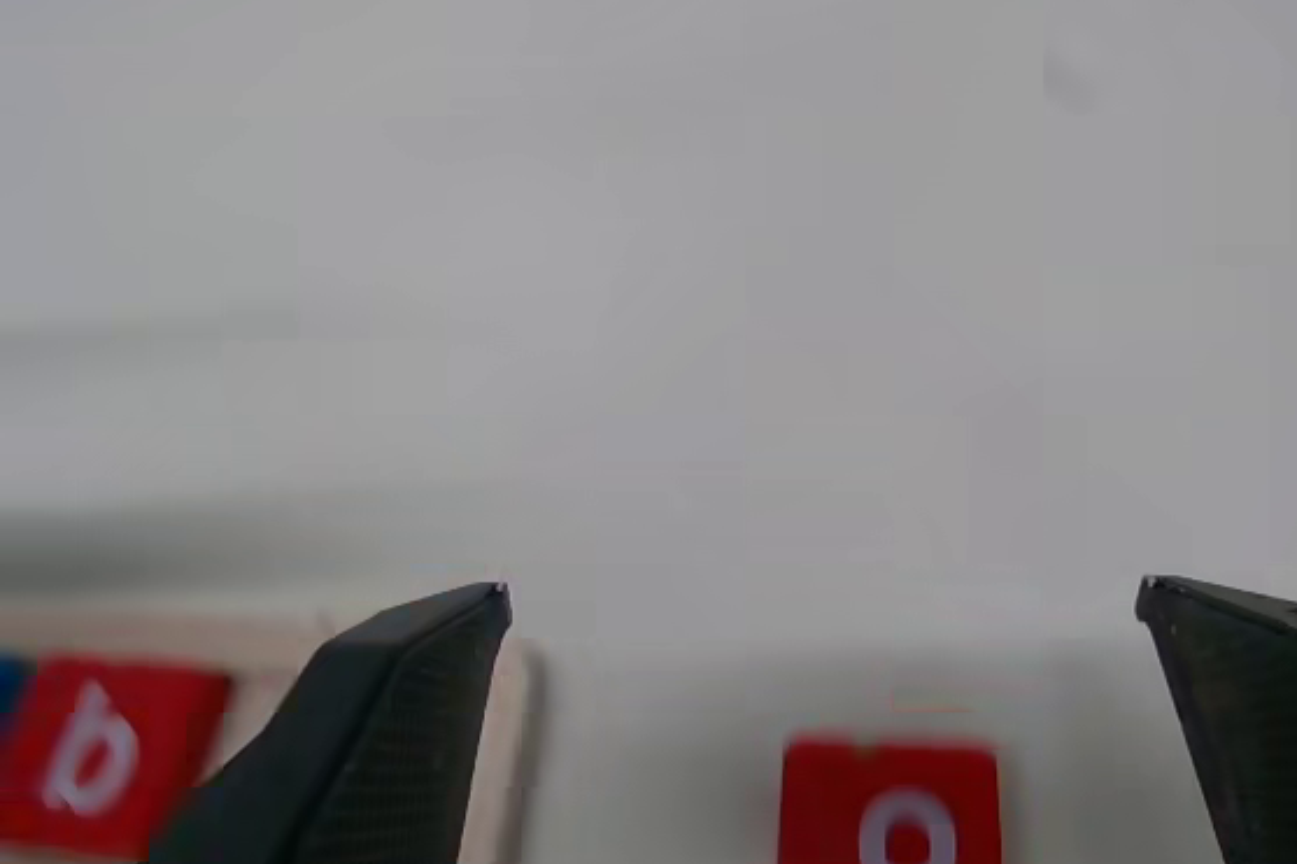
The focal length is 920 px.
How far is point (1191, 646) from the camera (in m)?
0.09
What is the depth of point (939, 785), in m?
0.14
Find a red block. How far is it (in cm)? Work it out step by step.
Position in the image: (888, 858)
Edge pixels: (778, 848), (999, 860)
Size in the image = √((999 − 778)² + (860 − 848)²) = 221 px
Real size ≈ 3.3 cm
Distance from the camera = focal length × real size / size in the image = 920 × 3.3 / 221 = 13.7 cm
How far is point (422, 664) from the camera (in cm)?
7.8
